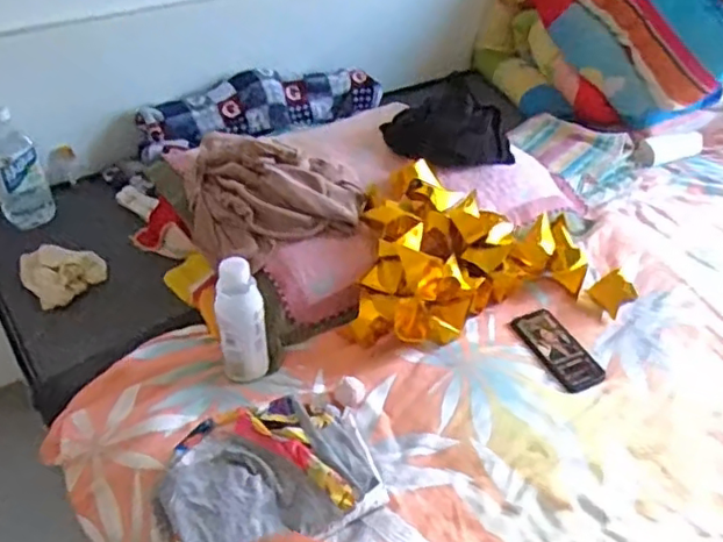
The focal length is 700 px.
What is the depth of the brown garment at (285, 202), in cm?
110.9
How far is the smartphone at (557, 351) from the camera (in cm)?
109.0
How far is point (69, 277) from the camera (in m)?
1.160
